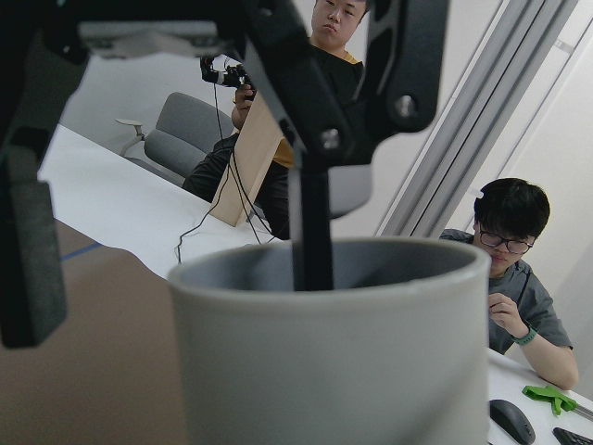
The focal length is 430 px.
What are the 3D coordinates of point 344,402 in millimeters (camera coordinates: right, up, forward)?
(10, -40, 95)

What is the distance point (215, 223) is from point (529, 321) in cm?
97.9

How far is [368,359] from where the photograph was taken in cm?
9.5

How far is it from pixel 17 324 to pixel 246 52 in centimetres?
9.5

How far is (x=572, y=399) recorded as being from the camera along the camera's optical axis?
1130mm

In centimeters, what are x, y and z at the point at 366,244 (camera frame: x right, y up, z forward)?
(2.8, -0.9, 17.2)

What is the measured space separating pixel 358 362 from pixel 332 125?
0.058 meters

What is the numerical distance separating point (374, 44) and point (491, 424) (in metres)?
0.973

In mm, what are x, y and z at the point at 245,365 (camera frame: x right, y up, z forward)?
(-12, -33, 97)

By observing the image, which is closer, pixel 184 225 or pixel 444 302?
pixel 444 302

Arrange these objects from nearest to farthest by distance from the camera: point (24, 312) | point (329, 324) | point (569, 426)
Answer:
point (329, 324) → point (24, 312) → point (569, 426)

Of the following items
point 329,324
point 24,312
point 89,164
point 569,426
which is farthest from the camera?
point 89,164

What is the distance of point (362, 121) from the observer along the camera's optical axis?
0.117m

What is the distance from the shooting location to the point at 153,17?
0.100m

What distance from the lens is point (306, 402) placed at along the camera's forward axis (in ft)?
0.310

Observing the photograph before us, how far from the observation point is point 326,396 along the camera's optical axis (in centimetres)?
9.4

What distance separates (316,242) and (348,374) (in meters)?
0.041

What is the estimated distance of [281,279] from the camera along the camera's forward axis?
17.3 centimetres

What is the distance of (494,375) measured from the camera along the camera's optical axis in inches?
43.54

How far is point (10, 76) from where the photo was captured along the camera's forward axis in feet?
0.319

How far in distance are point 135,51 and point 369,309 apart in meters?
0.088

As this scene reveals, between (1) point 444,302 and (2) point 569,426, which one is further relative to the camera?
(2) point 569,426

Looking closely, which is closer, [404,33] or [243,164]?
[404,33]
